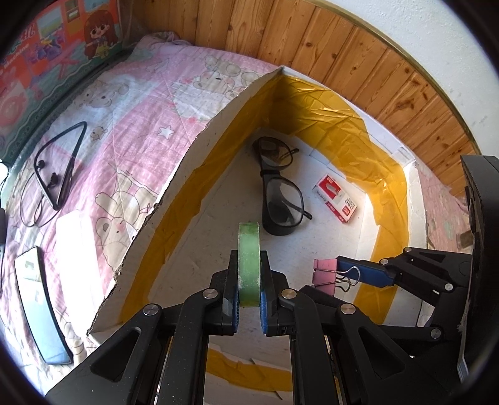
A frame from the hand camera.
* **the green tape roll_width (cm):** 1.0
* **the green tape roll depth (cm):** 9.0
